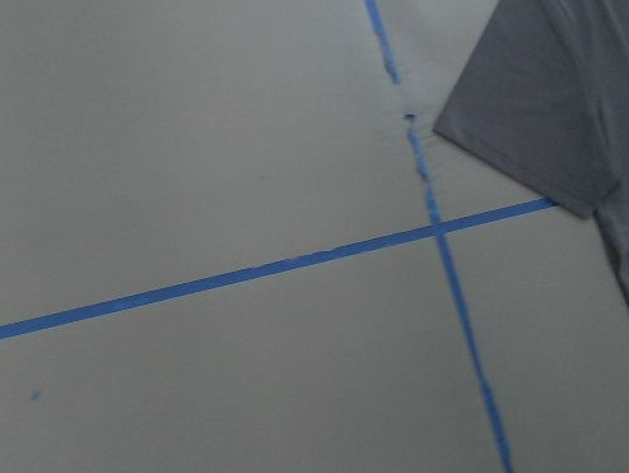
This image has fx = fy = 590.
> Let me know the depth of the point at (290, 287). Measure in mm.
502 millimeters
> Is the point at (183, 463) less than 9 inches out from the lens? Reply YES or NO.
NO
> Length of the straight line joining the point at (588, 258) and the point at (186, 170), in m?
0.377 meters
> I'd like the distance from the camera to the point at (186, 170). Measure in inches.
20.0 inches
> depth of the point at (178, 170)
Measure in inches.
19.9 inches
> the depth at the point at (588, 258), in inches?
22.0 inches
